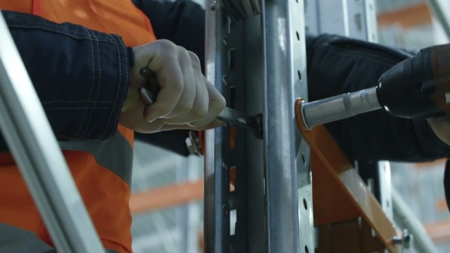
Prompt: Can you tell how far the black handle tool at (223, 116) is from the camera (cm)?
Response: roughly 112.7cm

